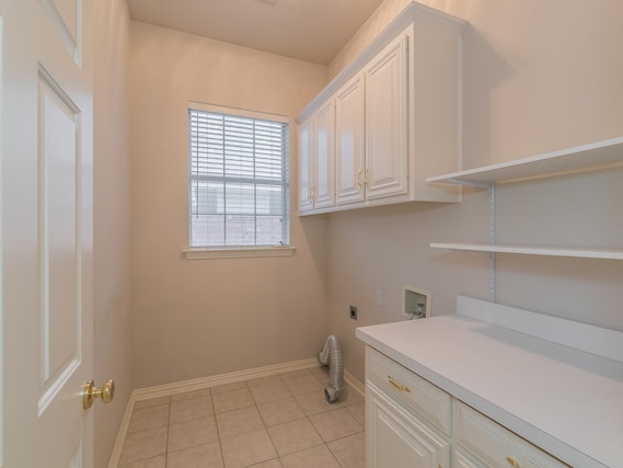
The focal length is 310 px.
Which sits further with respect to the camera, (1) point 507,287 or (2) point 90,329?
(1) point 507,287

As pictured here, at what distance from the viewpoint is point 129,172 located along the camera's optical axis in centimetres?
243

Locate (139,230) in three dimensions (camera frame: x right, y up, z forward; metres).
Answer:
(-1.35, 0.03, 2.49)

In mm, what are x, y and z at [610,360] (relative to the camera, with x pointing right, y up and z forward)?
(1019, -429, 1042)

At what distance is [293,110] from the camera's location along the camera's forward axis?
2.96 metres

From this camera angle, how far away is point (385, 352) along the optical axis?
125 cm

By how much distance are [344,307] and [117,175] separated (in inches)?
79.0

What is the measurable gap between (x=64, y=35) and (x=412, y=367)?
1.35 m

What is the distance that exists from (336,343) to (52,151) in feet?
7.74

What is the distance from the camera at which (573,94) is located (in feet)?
3.79

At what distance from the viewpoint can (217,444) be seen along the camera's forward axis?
197cm

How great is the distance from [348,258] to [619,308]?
6.12 feet

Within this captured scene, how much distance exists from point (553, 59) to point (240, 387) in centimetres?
291

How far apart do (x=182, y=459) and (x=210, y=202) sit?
1.83m

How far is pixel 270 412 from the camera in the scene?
7.51 feet

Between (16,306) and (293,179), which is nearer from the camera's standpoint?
(16,306)

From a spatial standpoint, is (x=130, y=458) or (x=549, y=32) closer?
(x=549, y=32)

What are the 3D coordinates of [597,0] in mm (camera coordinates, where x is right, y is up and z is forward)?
(1007, 821, 1079)

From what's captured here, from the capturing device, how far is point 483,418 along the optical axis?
2.83 ft

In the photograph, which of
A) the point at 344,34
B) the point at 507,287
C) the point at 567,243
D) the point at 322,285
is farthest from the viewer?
the point at 322,285

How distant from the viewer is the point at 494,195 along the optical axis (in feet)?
4.73

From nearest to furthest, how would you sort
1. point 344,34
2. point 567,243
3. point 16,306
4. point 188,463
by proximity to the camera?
point 16,306 < point 567,243 < point 188,463 < point 344,34

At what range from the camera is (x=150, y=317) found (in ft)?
8.35
